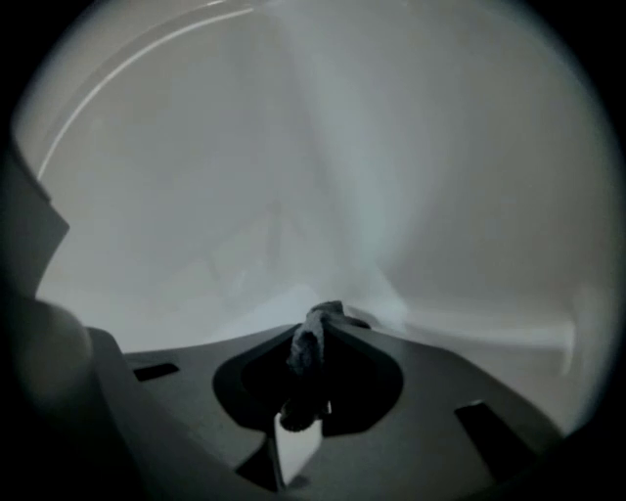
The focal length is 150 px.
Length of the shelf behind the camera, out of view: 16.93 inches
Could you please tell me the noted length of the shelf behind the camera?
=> 16.93 inches
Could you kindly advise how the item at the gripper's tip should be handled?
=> Hold it gently but firmly so that it doesn't slip or snag.
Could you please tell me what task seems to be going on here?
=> Possibly gripping or moving something soft
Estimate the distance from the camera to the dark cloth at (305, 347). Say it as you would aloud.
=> Eighty-two millimetres
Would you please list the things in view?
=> A grey gripper, a dark fabric-like item, a pale glossy surface
